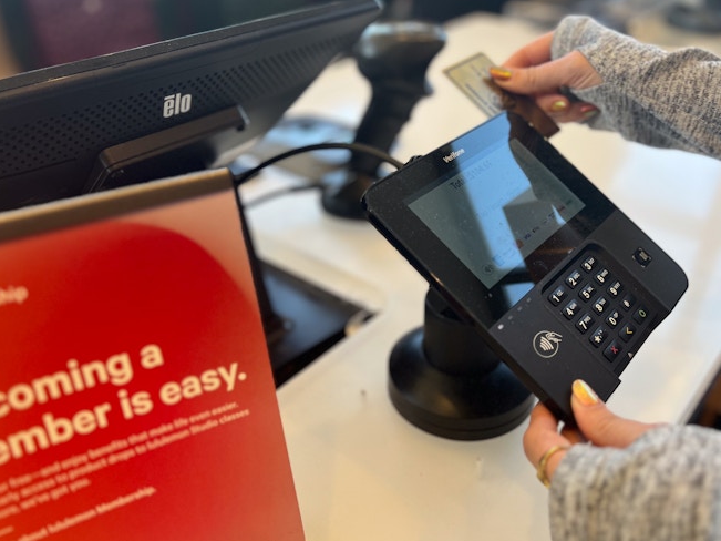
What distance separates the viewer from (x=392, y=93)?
0.93 meters

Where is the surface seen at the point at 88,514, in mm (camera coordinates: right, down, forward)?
(-158, 141, 418)

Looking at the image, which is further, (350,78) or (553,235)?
(350,78)

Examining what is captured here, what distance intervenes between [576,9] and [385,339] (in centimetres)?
123

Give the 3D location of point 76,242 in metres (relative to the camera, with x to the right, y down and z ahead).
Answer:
(-0.14, -0.01, 0.37)

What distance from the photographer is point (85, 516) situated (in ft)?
1.37

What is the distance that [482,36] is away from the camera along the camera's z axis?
1.68 meters

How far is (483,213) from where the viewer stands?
545 millimetres

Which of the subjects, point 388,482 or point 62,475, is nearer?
point 62,475

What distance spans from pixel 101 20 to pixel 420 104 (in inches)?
49.8

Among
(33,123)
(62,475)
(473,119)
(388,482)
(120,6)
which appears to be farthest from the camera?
(120,6)

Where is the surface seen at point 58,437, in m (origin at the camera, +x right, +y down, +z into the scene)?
(-0.16, 0.09, 0.39)

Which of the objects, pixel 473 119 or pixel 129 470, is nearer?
pixel 129 470

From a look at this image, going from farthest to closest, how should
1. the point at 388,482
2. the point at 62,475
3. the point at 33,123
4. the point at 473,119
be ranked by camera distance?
the point at 473,119 > the point at 388,482 > the point at 33,123 > the point at 62,475

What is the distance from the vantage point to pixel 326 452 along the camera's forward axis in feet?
2.08

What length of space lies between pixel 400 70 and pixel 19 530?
0.68m

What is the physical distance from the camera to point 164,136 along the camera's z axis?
579 millimetres

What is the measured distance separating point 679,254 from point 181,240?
0.70 metres

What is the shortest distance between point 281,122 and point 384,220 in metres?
0.78

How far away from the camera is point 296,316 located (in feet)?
2.61

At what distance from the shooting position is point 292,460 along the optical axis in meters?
0.63

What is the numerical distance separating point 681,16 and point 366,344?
57.0 inches

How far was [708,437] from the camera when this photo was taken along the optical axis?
1.26 ft
